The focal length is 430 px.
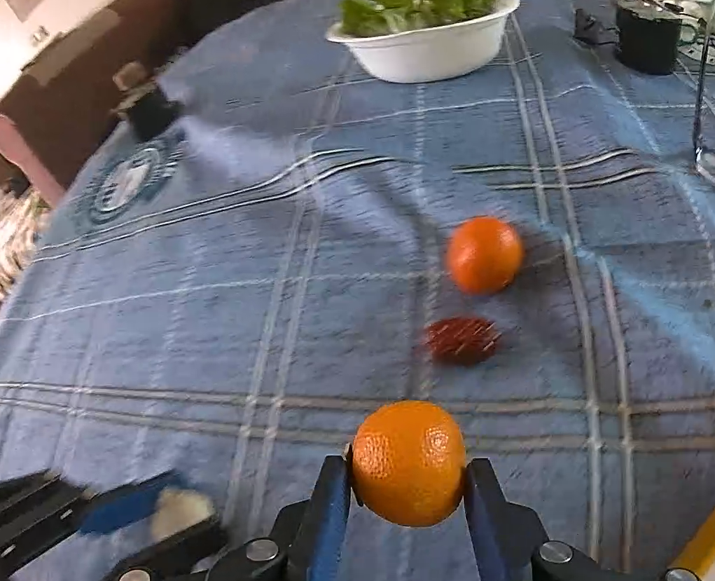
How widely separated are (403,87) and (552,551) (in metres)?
0.323

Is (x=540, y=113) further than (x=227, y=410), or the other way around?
(x=540, y=113)

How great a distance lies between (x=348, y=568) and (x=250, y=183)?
260mm

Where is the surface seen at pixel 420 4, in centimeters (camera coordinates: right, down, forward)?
(4.3, -23.4, 29.0)

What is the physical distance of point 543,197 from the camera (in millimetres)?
218

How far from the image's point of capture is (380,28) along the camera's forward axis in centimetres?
29.3

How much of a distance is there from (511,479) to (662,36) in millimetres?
345

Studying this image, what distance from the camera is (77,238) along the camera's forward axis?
37.3 centimetres

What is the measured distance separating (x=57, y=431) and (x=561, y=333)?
1.044 ft

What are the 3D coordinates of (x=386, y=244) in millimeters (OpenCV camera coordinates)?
(15, -25, 230)

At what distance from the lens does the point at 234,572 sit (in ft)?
0.209

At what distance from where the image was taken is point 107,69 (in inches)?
46.93

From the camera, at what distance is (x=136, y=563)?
12.6cm

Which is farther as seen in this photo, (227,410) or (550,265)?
(227,410)

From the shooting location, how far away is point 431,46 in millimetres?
265

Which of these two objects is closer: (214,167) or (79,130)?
(214,167)

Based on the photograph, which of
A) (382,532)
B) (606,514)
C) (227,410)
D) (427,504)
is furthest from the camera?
(227,410)

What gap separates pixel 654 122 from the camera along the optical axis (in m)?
0.225

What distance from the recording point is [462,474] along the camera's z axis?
0.103 metres

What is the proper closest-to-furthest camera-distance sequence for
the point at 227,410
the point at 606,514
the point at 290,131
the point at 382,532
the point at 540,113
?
the point at 606,514 < the point at 382,532 < the point at 227,410 < the point at 540,113 < the point at 290,131

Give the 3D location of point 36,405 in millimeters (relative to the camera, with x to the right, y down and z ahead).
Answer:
(-256, 76, 260)

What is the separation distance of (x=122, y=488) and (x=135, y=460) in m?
0.047

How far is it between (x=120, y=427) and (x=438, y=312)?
0.641 ft
